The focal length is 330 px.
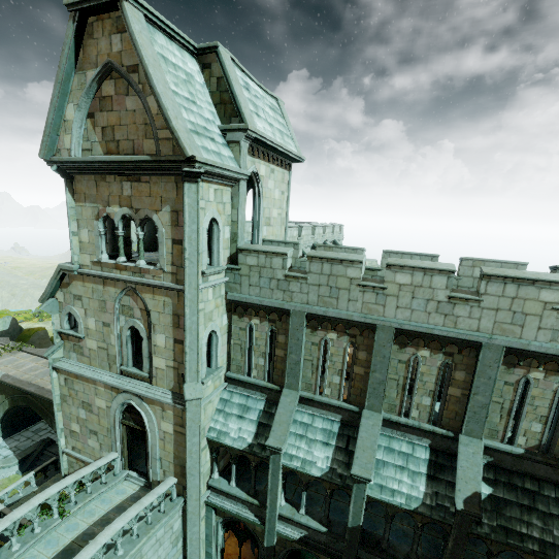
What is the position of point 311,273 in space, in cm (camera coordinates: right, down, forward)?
(117, -18, 1214)

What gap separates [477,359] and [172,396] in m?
10.8

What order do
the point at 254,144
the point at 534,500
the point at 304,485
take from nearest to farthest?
the point at 534,500
the point at 304,485
the point at 254,144

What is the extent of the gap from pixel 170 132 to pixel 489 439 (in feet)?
46.5

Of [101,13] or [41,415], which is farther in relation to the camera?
[41,415]

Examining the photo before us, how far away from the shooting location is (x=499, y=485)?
10515 mm

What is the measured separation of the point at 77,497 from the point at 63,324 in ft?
23.1

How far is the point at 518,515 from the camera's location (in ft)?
32.9

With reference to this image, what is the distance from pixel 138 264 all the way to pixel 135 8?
7.76 m

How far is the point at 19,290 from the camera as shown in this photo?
7474cm

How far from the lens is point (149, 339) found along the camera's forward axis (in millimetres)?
12600

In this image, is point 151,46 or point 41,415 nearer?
point 151,46

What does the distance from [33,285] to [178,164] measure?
3492 inches

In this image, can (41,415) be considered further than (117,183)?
Yes

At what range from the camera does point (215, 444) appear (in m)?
13.9

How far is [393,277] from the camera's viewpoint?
36.5 ft

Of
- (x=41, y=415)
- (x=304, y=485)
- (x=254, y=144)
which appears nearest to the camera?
(x=304, y=485)

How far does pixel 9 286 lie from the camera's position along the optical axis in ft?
247

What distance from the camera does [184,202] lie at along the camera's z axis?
1078 cm

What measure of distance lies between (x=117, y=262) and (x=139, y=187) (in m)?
3.00

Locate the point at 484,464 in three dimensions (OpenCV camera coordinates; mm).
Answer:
(6871, 6243, 10890)

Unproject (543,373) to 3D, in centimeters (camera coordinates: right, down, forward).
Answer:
(805, 291, 1013)

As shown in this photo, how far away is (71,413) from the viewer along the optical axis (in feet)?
48.7
